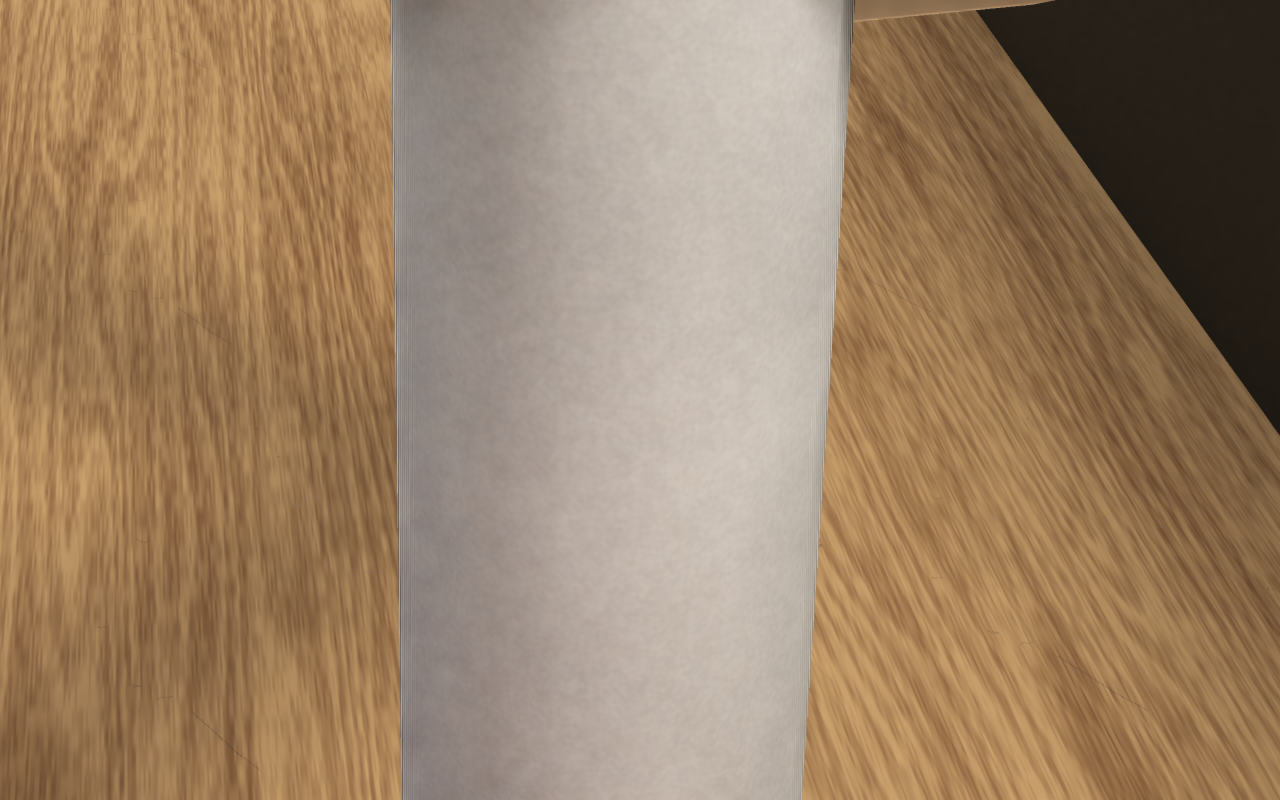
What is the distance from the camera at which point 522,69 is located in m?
0.289

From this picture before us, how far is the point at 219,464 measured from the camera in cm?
90.5

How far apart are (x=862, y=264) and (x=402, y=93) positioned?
750 mm

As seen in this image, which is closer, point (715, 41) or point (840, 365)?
point (715, 41)

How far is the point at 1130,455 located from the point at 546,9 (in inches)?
26.30

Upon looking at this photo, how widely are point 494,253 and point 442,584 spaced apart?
0.045 meters

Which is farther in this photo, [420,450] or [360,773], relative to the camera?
[360,773]

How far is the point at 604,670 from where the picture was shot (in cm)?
32.0

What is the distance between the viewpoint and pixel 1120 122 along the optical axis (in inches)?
42.86

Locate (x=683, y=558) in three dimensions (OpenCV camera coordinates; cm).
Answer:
(0.5, 1.7, 31.5)

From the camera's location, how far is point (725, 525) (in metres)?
0.315

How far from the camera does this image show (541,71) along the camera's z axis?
0.944 feet

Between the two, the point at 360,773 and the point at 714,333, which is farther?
the point at 360,773

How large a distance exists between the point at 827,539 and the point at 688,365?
57.7cm

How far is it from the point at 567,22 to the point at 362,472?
62.7 cm

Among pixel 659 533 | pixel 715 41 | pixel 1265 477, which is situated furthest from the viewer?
pixel 1265 477

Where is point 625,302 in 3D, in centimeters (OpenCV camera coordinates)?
(-0.2, -1.0, 29.9)

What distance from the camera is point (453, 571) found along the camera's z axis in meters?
0.322

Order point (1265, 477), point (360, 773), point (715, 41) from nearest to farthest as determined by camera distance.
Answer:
point (715, 41)
point (360, 773)
point (1265, 477)

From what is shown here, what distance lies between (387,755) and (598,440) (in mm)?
478

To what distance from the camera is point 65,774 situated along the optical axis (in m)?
0.759

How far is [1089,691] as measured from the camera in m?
0.808

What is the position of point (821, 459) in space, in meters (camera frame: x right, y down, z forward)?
(0.021, 0.007, 0.333)
